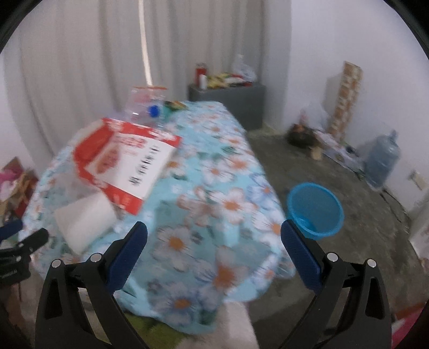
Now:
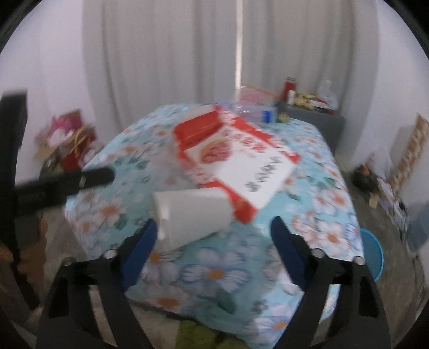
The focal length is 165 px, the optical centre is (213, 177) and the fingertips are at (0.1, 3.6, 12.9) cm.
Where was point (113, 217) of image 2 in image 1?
[48, 242]
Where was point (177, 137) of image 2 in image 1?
[76, 158]
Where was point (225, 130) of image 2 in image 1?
[115, 137]
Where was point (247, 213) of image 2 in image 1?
[134, 206]
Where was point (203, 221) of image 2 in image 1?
[93, 224]
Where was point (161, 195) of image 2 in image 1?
[58, 213]
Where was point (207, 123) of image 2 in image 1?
[100, 136]
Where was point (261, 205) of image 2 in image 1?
[144, 195]
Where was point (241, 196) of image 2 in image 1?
[126, 192]
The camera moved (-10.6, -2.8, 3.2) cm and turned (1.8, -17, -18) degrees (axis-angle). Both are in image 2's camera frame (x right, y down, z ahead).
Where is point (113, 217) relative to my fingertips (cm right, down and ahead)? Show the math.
Match in image 1: (48, 242)
Lens distortion: too large to triangulate
Depth by eye: about 21.7 cm
Right of the camera: about -15.6 cm
Down from the camera: about 6.2 cm
Offset = (right, down, depth) - fingertips = (-15.6, 6.2, 21.7) - (0.1, 3.6, 12.9) = (-15.7, 2.6, 8.8) cm
Would the fingertips close on that exact spot? no
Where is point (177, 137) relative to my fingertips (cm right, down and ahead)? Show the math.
Match in image 1: (76, 158)
Lens distortion: too large to triangulate
Depth by eye: about 29.1 cm
Right of the camera: about -6.5 cm
Down from the camera: about -7.5 cm
Offset = (right, down, depth) - fingertips = (-6.5, -7.5, 29.1) - (0.1, 3.6, 12.9) = (-6.6, -11.1, 16.2) cm
Would the fingertips close on that exact spot? no
